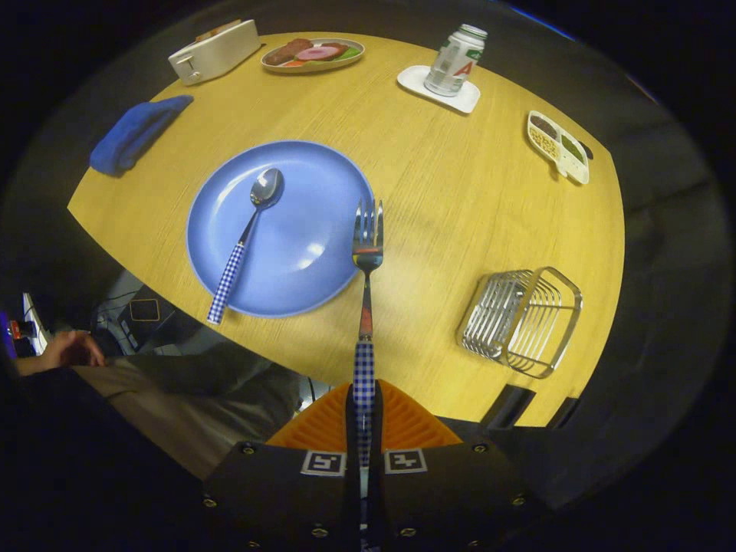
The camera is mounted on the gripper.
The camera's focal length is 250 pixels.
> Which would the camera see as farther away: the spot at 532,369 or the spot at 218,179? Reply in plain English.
That would be the spot at 532,369.
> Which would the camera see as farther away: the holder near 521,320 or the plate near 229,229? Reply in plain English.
That would be the plate.
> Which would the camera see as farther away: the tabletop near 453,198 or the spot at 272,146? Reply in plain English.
That would be the tabletop near 453,198.
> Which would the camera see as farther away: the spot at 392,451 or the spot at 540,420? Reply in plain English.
That would be the spot at 540,420.
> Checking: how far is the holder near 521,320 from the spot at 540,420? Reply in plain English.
The distance is about 30.6 centimeters.
